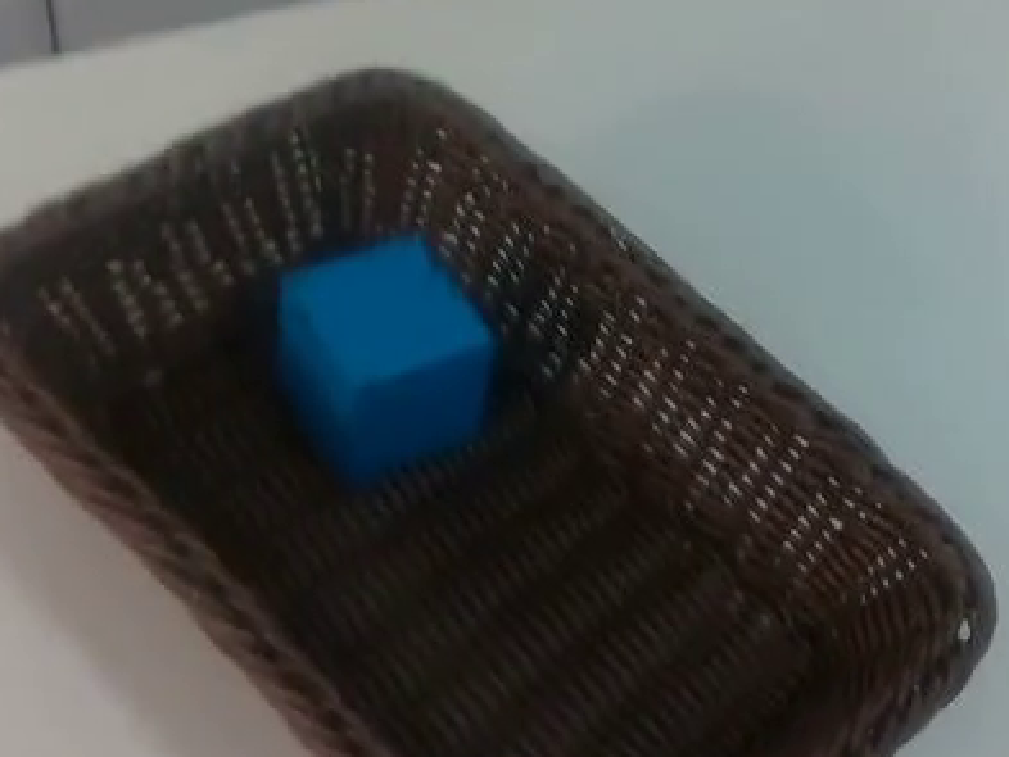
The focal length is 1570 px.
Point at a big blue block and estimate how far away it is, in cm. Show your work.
Pixel: (381, 350)
Edges: (339, 258), (429, 454)
Span in pixels = √((429 − 339)² + (454 − 258)²) = 216 px
Real span ≈ 6.9 cm
Depth = focal length × real span / span in pixels = 1570 × 6.9 / 216 = 50.2 cm
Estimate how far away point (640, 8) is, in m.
0.726
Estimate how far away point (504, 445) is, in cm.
53.8
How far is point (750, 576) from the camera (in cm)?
52.0
